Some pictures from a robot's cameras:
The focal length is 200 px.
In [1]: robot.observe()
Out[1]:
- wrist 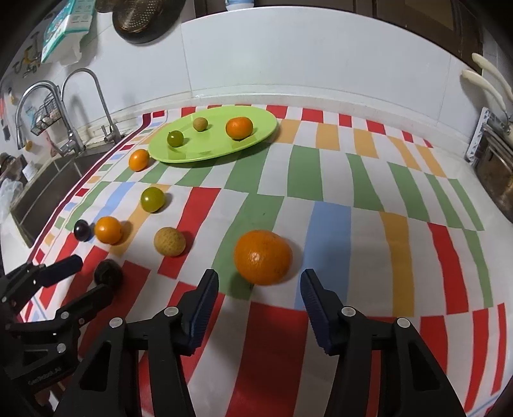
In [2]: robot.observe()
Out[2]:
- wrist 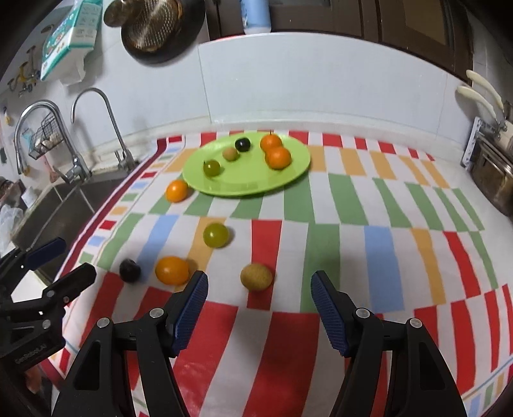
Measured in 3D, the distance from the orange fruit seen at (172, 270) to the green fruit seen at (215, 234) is 59 millimetres.
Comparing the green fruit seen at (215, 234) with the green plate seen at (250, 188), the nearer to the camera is the green fruit.
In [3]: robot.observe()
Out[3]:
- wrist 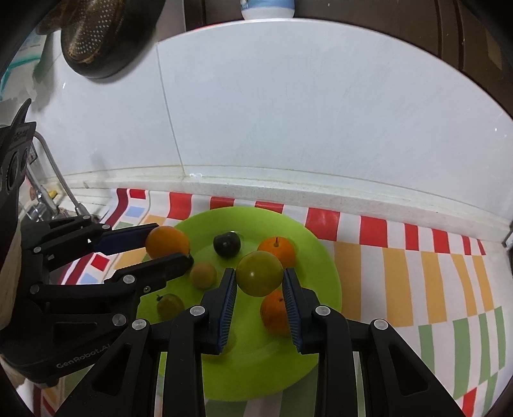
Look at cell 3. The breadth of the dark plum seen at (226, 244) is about 31 millimetres.
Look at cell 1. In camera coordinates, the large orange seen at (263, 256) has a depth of 120 millimetres.
